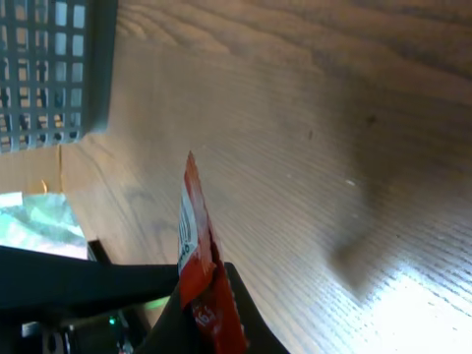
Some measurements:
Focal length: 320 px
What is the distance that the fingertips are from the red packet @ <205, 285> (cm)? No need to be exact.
approx 2 cm
